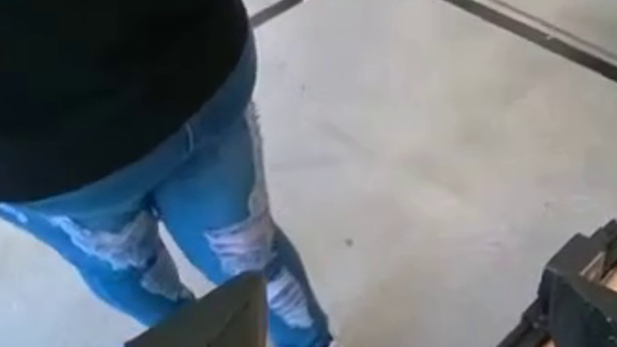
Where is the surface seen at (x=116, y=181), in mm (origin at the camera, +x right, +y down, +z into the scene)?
(-182, 9, 602)

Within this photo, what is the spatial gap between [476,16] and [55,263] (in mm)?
1619

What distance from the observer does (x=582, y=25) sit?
82.96 inches

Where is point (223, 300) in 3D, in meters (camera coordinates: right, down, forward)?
(-0.012, 0.019, 0.092)

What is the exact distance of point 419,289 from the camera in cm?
146.9

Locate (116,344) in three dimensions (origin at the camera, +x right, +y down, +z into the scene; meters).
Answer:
(-0.445, 0.399, 1.448)

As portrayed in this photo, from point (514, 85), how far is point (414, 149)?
1.412 ft

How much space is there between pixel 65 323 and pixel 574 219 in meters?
1.302

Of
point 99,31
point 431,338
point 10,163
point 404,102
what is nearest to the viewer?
point 99,31

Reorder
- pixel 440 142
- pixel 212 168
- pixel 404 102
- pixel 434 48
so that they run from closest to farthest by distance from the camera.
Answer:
pixel 212 168
pixel 440 142
pixel 404 102
pixel 434 48

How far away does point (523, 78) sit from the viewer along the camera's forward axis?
195.7 centimetres

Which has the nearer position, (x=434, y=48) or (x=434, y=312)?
(x=434, y=312)

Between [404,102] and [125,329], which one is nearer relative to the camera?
[125,329]

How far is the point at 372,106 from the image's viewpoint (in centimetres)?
195.7

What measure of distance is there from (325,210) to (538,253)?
0.573m

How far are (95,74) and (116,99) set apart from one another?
3.1cm

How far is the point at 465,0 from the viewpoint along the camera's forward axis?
2.299 metres

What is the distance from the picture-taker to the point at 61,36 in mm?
493

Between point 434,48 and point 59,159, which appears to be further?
point 434,48

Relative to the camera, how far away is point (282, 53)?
2.210 meters

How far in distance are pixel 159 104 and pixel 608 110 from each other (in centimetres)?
161.8

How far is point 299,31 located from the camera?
7.515 ft

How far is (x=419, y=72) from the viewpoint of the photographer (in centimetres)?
204.0
